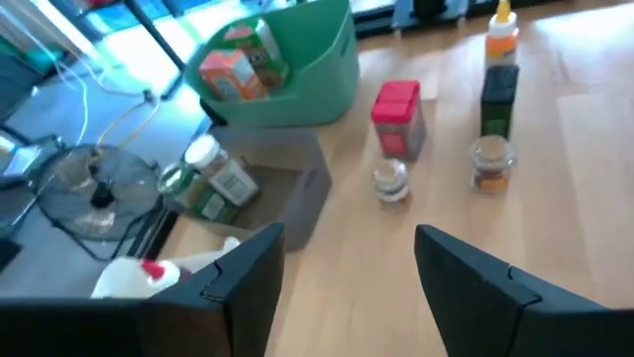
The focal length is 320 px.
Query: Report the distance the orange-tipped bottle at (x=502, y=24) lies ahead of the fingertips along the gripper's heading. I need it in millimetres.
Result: Roughly 305 mm
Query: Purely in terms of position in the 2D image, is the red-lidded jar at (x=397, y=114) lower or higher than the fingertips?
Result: Higher
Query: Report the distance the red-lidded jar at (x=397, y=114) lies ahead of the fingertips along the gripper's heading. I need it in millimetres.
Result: Roughly 268 mm
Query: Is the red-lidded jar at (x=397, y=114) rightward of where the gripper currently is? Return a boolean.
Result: True
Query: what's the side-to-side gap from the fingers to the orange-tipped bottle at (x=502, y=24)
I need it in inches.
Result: Right 7.7 in
